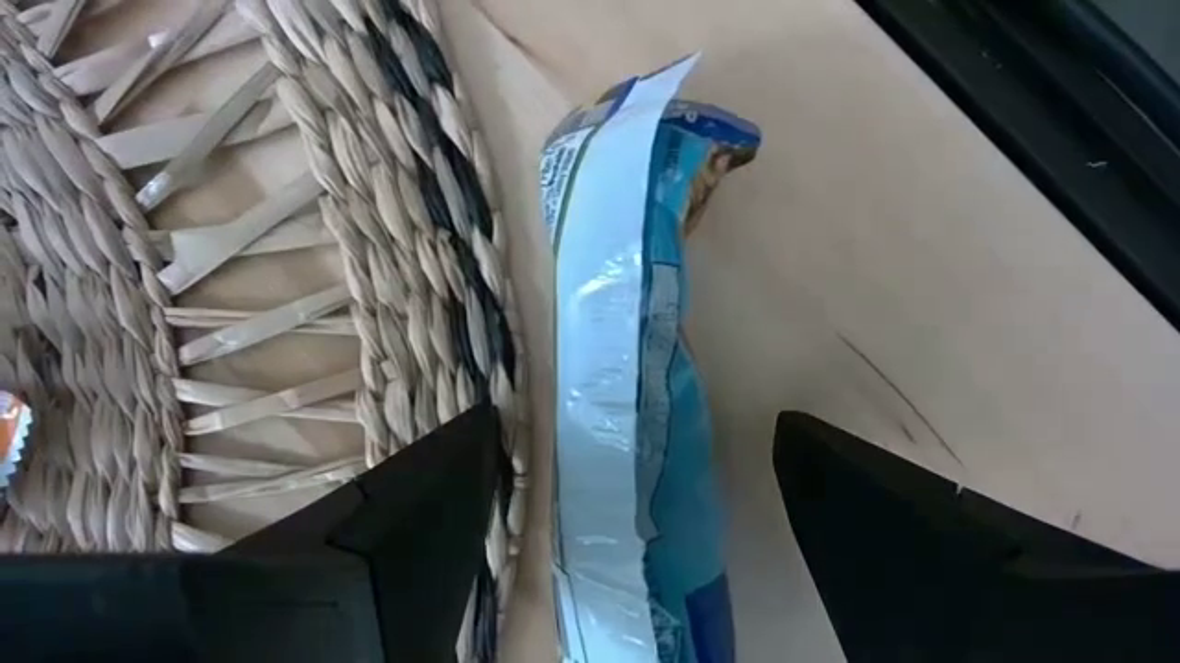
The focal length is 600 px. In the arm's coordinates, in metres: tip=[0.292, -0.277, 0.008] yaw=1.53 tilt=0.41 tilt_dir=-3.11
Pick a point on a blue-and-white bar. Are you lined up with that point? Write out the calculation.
Blue-and-white bar: at (625, 406)
Going straight down, the gripper lands at: (649, 440)
Offset right in the picture ≈ -0.004 m
Offset up in the picture ≈ 0.008 m
Picture right, in the arm's axes = (cos(yaw), sin(yaw)) = (cos(1.53), sin(1.53)) = (0.041, 0.999)
Picture up, in the arm's axes = (-sin(yaw), cos(yaw)) = (-0.999, 0.041)
Move = offset right × picture right + offset up × picture up = -0.004 × (0.041, 0.999) + 0.008 × (-0.999, 0.041) = (-0.008, -0.004) m
Goal = tip + move = (0.292, -0.277) + (-0.008, -0.004) = (0.284, -0.281) m
Length of the move = √((-0.008)² + (-0.004)²) = 0.009 m
Lined up (within 0.02 m)? 0.009 < 0.02, so yes
